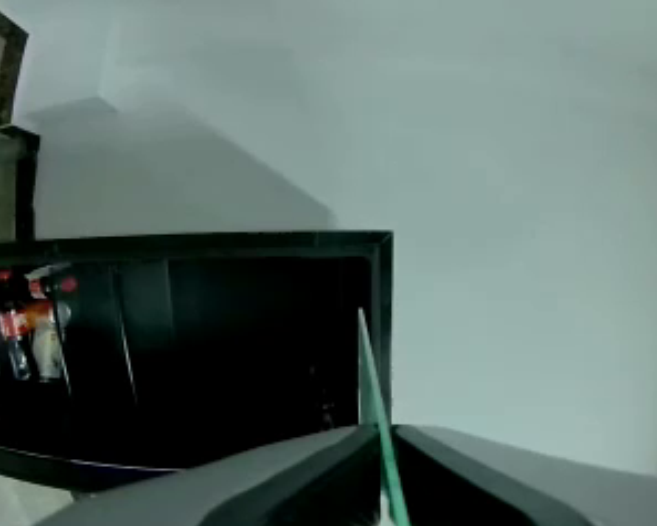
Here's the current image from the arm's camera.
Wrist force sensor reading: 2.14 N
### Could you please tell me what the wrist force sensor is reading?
The wrist force sensor is reading 2.14 N.

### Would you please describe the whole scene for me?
A dark, open, box-like compartment with thin dividers takes up much of the left side, with a few red-labelled items at its far left. A plain, pale grey surface fills the top and right of the view. Parts of the gripper, including a thin greenish piece, reach in from the bottom edge.

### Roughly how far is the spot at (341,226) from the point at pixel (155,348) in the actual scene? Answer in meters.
0.560 m

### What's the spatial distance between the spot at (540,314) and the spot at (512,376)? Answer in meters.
0.218 m

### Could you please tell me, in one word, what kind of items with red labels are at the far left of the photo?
Bottles

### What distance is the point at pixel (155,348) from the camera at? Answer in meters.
0.798 m

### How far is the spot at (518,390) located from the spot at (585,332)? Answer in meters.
0.312 m

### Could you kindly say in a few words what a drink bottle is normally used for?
Holding and pouring drinks

